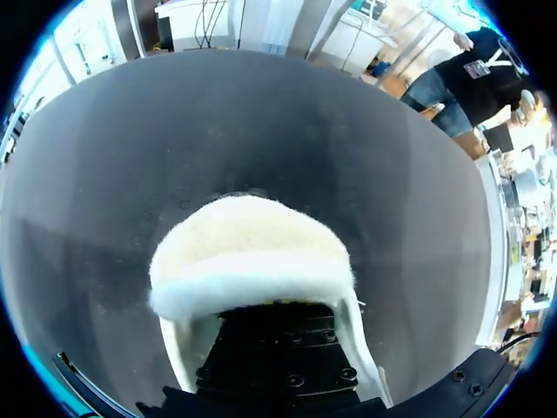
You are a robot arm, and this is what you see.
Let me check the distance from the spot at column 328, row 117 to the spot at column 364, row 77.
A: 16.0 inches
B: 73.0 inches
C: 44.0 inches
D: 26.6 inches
B
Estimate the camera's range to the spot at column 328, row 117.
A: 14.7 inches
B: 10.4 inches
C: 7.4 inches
C
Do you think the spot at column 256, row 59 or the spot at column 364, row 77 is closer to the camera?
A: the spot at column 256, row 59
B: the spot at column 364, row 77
A
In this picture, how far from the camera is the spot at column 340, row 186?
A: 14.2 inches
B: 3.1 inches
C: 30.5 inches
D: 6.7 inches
D
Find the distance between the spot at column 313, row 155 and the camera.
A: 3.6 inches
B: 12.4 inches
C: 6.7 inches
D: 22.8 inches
C
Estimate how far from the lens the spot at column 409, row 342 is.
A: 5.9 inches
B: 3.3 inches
A
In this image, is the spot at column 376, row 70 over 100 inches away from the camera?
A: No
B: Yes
A
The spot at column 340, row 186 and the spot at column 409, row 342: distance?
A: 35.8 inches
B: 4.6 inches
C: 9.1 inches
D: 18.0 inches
C
